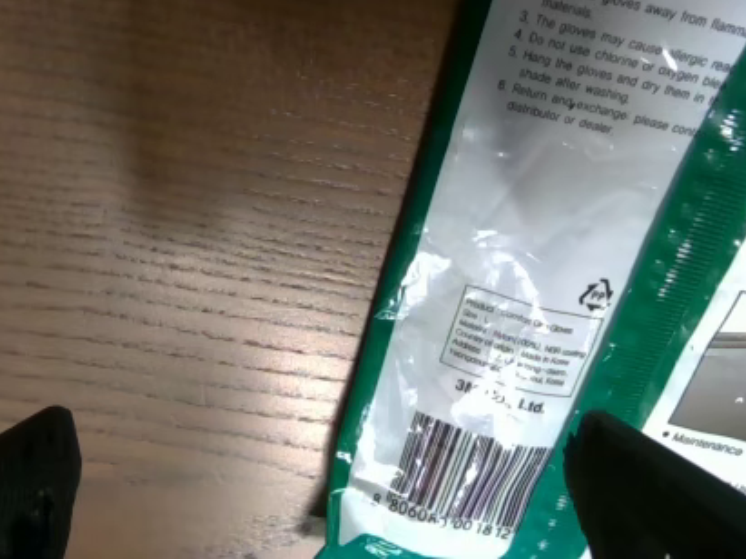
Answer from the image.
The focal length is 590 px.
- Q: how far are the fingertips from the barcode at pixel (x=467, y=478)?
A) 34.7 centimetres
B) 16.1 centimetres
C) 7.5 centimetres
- C)
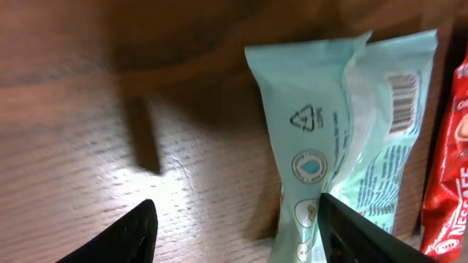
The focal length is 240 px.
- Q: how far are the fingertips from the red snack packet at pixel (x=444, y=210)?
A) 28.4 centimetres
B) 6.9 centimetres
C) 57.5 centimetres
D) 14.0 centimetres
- D)
